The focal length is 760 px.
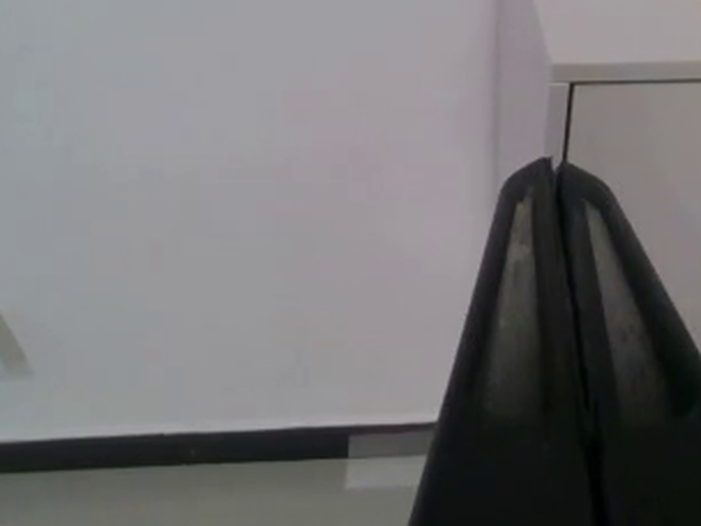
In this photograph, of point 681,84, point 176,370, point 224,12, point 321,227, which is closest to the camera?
point 681,84

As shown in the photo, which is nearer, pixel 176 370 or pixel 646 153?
pixel 646 153

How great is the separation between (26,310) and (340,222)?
377mm

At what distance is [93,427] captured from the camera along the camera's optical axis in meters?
1.078

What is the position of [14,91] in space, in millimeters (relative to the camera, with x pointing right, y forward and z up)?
(-293, 722, 154)

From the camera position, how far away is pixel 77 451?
109.7 centimetres

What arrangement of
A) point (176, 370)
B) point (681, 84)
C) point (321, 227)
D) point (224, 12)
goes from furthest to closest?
point (176, 370) → point (321, 227) → point (224, 12) → point (681, 84)

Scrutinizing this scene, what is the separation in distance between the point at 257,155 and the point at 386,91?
146 mm

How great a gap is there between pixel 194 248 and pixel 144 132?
146mm

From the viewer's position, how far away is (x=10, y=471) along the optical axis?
1.132m

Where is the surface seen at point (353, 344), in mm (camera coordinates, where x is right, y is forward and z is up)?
(6, 942, -99)

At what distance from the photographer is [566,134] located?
0.361 metres

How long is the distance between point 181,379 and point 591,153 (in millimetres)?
740

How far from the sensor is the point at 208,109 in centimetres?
72.1

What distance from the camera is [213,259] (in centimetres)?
85.3

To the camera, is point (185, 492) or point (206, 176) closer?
point (206, 176)

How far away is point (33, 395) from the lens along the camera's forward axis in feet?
3.381

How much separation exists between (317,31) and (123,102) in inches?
7.62

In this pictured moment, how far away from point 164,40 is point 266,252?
254 millimetres

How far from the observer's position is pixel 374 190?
773 millimetres

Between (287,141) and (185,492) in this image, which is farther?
(185,492)

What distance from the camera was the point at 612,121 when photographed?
35.3cm

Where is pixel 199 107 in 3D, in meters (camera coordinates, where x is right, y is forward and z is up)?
(-0.136, 0.720, 0.144)
